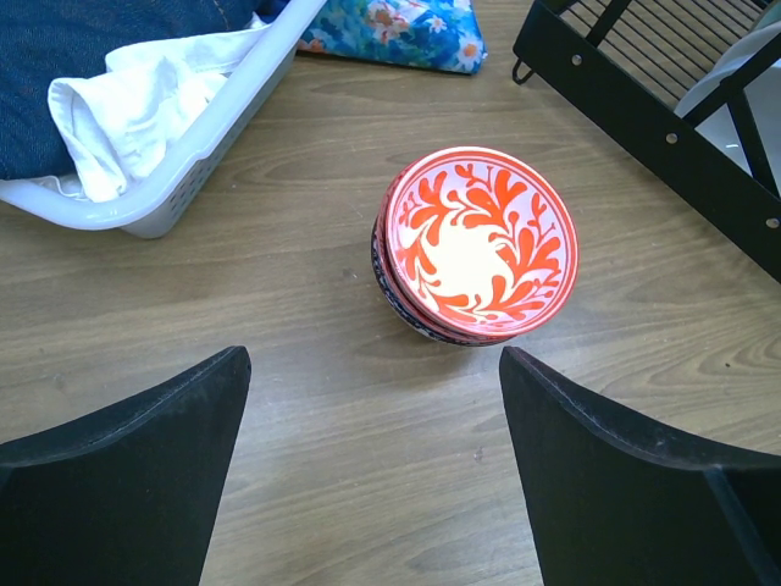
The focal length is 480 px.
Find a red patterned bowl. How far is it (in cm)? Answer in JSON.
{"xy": [481, 243], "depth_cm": 31.4}
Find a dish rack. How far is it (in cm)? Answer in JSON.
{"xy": [622, 45], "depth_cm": 46.6}
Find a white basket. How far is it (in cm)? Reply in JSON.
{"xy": [150, 208], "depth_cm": 22.8}
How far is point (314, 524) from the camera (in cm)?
28.8
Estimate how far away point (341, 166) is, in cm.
37.2
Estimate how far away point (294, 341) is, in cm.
32.2
